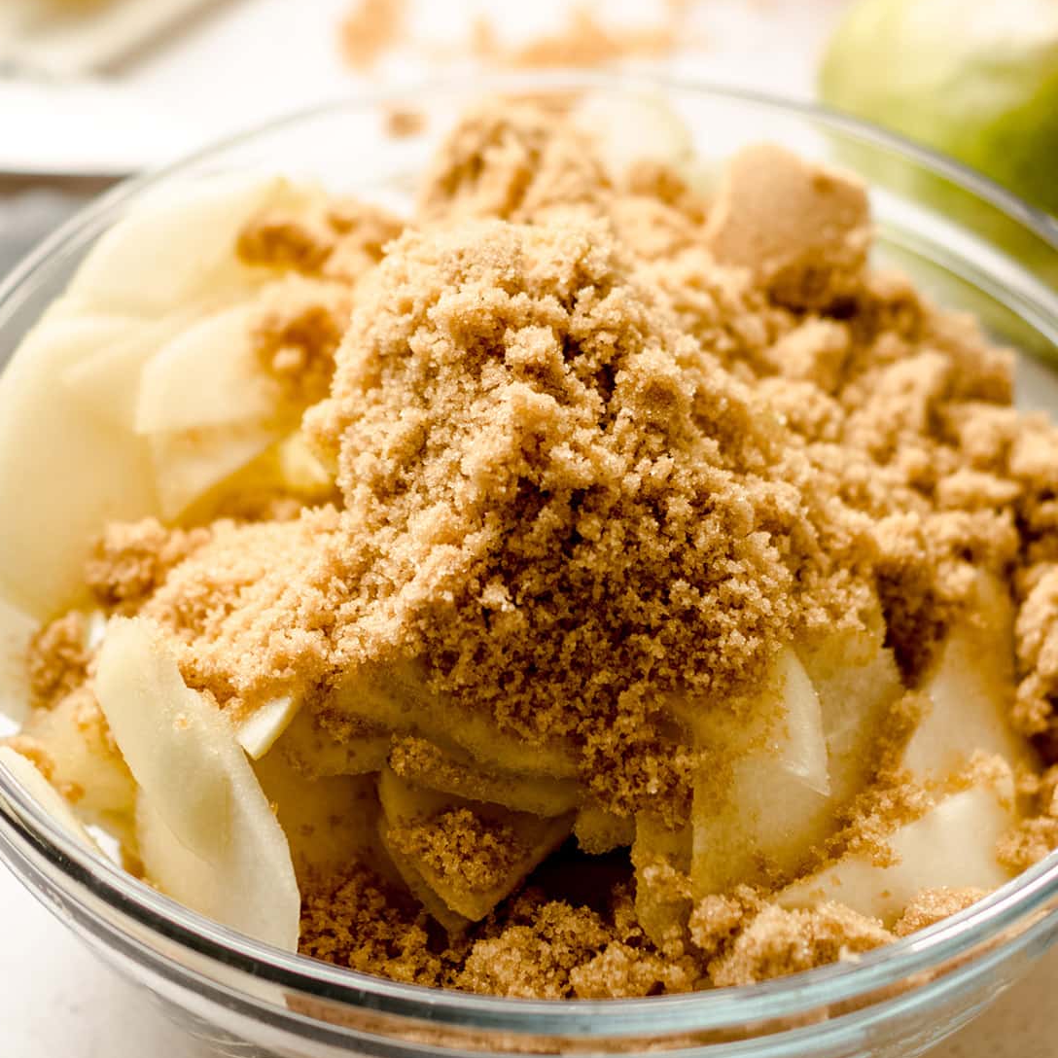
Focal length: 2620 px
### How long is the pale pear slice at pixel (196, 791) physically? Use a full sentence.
The maximum extent of the pale pear slice at pixel (196, 791) is roughly 4.6 cm.

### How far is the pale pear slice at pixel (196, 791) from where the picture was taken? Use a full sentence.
The distance between the camera and the pale pear slice at pixel (196, 791) comes out to 32.5 cm.

